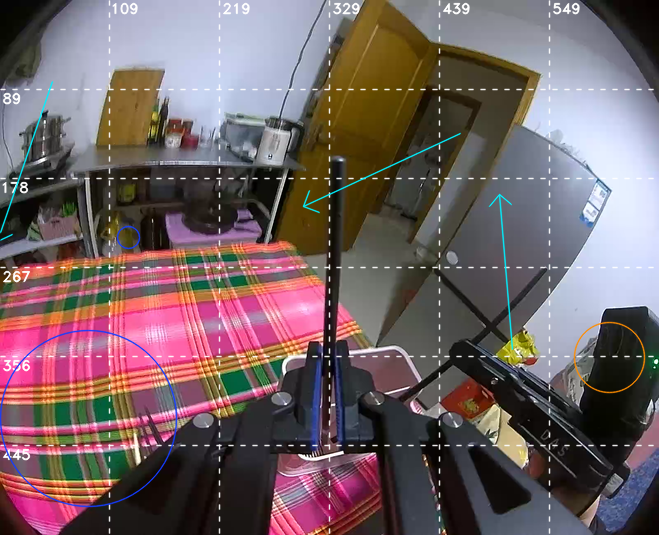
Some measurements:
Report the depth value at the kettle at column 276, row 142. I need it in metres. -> 1.072
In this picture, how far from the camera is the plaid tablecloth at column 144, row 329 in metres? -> 0.312
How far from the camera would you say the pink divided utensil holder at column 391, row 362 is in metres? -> 0.288
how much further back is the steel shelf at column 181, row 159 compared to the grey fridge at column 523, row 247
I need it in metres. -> 0.153
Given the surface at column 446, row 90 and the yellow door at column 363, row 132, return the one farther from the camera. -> surface at column 446, row 90
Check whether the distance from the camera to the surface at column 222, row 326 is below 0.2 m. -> No
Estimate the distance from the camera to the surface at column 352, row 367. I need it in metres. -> 0.098
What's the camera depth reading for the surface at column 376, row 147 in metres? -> 1.583
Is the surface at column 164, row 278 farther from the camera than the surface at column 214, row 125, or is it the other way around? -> surface at column 214, row 125
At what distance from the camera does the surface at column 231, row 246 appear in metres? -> 0.560
